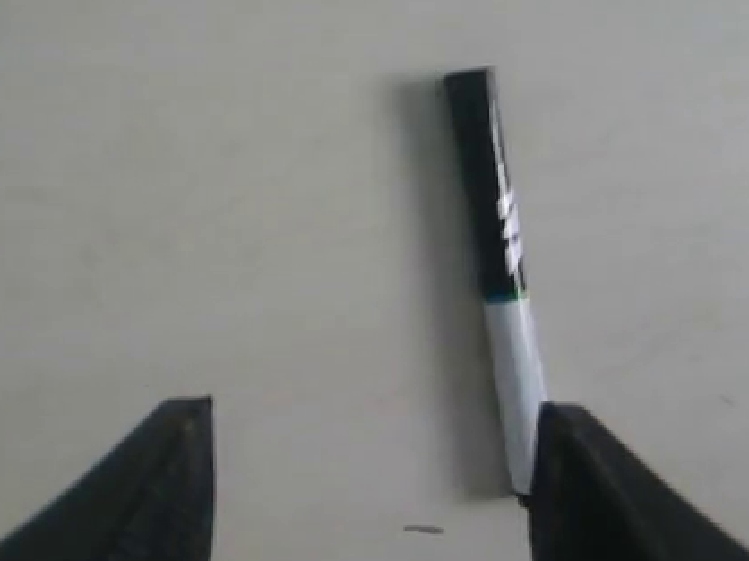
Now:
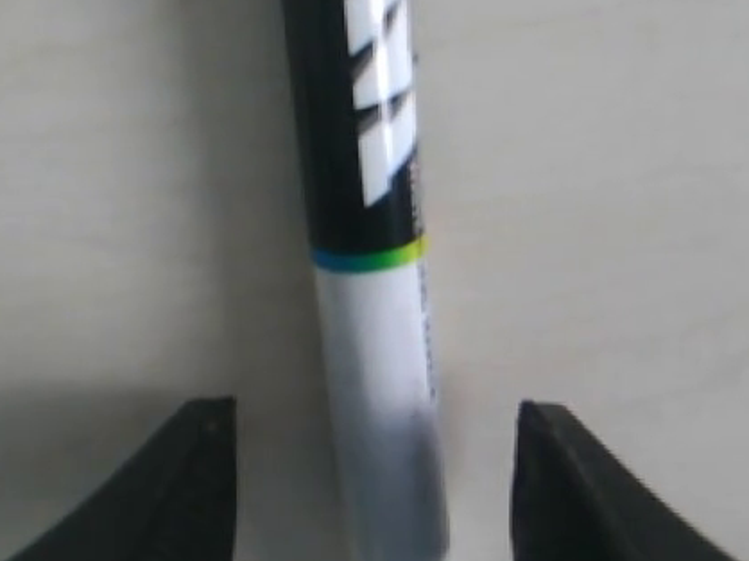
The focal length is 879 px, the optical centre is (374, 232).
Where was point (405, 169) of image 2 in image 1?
[521, 263]
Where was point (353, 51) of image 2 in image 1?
[500, 219]
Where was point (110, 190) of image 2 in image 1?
[397, 286]
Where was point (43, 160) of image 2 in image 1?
[372, 275]
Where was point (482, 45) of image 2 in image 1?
[535, 219]
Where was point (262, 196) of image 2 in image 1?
[455, 284]
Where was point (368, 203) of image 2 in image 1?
[509, 274]
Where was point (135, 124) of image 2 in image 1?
[407, 258]
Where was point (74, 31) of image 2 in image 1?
[386, 224]
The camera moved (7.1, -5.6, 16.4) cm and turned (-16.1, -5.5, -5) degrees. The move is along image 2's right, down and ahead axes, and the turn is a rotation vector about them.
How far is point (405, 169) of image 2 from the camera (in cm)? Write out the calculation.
Match in image 1: (521, 263)
Lens distortion: small
With the camera's turn undone = (521, 263) rotated by (16.1, 5.5, 5) degrees = (623, 27)
Parallax in x = 623 - 405 = 218 px
Pixels from centre = 623 - 374 = 249 px
Depth = (focal length · move right - pixels from centre · move ahead) / parallax = (879 · 7.1 - 249 · 16.4) / 218 = (6240.9 - 4083.6) / 218 = 2157.3 / 218 = 9.9 cm
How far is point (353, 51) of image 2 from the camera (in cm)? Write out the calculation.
Match in image 1: (500, 219)
Lens distortion: small
With the camera's turn undone = (500, 219) rotated by (16.1, 5.5, 5) degrees = (608, -23)
Parallax in x = 608 - 353 = 255 px
Pixels from centre = 608 - 374 = 234 px
Depth = (focal length · move right - pixels from centre · move ahead) / parallax = (879 · 7.1 - 234 · 16.4) / 255 = (6240.9 - 3837.6) / 255 = 2403.3 / 255 = 9.4 cm
